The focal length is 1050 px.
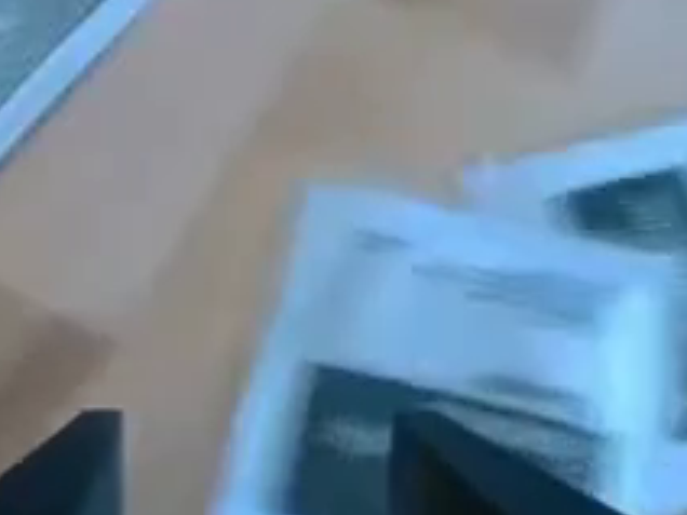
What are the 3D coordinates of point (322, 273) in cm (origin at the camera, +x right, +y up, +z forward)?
(-0.3, -0.2, 13.8)

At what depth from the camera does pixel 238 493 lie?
122 mm

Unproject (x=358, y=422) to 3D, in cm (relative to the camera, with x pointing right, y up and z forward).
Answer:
(0.1, -2.0, 12.9)

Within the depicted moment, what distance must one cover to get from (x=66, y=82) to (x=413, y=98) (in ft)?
0.164

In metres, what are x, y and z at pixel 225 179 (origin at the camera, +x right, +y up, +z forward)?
(-0.017, 0.011, 0.143)

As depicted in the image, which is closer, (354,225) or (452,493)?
(452,493)

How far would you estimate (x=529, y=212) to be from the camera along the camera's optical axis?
14.9cm

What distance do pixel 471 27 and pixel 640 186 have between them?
0.035 metres

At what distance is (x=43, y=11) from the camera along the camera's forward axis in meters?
0.151

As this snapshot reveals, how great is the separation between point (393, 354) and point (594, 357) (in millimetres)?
26

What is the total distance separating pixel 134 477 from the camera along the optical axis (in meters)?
0.121

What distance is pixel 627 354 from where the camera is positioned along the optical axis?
0.461 ft

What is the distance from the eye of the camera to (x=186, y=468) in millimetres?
123

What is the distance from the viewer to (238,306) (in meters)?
0.134

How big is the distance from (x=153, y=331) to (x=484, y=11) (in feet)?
0.244

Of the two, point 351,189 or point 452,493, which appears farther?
point 351,189

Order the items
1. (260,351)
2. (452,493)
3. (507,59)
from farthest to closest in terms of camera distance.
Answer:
1. (507,59)
2. (260,351)
3. (452,493)

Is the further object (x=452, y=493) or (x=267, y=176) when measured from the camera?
(x=267, y=176)

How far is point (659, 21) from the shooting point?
17.2 cm

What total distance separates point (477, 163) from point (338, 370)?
0.039 meters

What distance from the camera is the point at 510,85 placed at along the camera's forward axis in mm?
160

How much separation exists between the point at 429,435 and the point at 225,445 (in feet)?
0.110

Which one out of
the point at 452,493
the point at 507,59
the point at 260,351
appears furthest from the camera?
the point at 507,59
